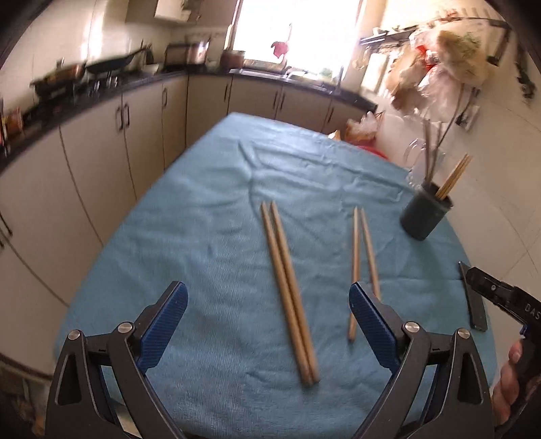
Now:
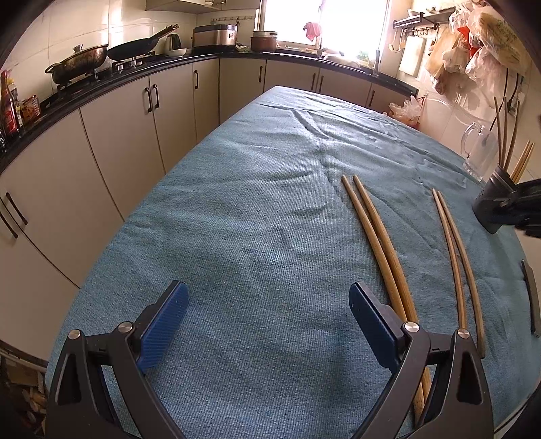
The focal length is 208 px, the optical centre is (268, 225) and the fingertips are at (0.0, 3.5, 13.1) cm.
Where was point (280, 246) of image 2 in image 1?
[206, 253]
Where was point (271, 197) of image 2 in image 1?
[205, 221]
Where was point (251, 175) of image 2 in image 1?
[193, 205]
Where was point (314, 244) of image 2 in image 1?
[231, 253]
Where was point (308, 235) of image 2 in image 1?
[227, 246]
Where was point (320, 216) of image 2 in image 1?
[238, 233]
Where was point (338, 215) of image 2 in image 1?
[252, 233]
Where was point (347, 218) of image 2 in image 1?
[258, 234]
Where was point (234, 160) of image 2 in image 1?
[183, 193]
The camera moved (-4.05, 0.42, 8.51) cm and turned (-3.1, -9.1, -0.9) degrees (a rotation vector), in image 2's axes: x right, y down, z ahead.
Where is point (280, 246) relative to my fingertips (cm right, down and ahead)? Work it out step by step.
In image 1: (206, 253)
Lens distortion: too large to triangulate
Estimated depth ~ 14.4 cm
Right of the camera = (x - centre x) * depth / focal length = (280 - 268) * 14.4 / 208 = 0.8 cm
Down from the camera = (y - centre y) * depth / focal length = (246 - 225) * 14.4 / 208 = 1.5 cm
Offset = (right, down, depth) - fingertips = (0.8, 1.5, 14.4) - (0.0, 3.5, 13.1) = (0.8, -2.0, 1.3) cm
If I closed now, would that point be between the fingertips? no
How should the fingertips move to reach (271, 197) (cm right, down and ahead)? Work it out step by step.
In image 1: (205, 221)
Lens distortion: too large to triangulate
Estimated depth ~ 17.6 cm
Right of the camera = (x - centre x) * depth / focal length = (271 - 268) * 17.6 / 208 = 0.3 cm
Down from the camera = (y - centre y) * depth / focal length = (197 - 225) * 17.6 / 208 = -2.4 cm
Offset = (right, down, depth) - fingertips = (0.3, -2.4, 17.6) - (0.0, 3.5, 13.1) = (0.3, -5.9, 4.5) cm
If I closed now, would that point be between the fingertips? no
